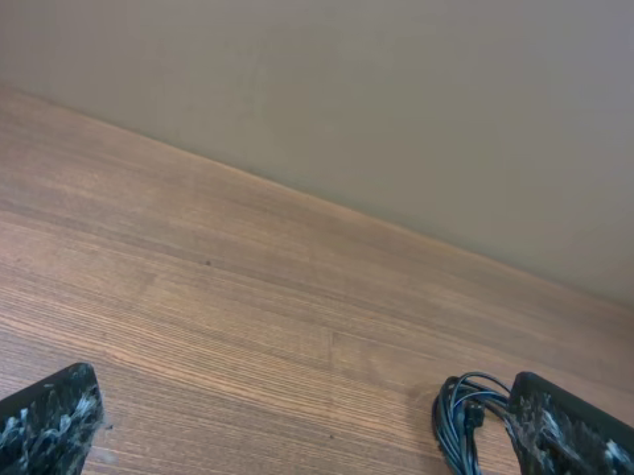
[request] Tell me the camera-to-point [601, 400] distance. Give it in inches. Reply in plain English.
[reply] The distance from the camera to point [601, 400] is 17.8 inches.
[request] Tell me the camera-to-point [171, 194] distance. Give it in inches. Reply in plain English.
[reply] The distance from the camera to point [171, 194] is 19.0 inches.
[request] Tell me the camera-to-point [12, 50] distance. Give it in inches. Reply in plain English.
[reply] The distance from the camera to point [12, 50] is 21.5 inches.
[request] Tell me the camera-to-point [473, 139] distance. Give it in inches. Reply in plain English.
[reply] The distance from the camera to point [473, 139] is 23.5 inches.
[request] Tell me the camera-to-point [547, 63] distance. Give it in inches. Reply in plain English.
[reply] The distance from the camera to point [547, 63] is 21.5 inches.
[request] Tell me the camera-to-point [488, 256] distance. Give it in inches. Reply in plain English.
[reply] The distance from the camera to point [488, 256] is 27.1 inches.
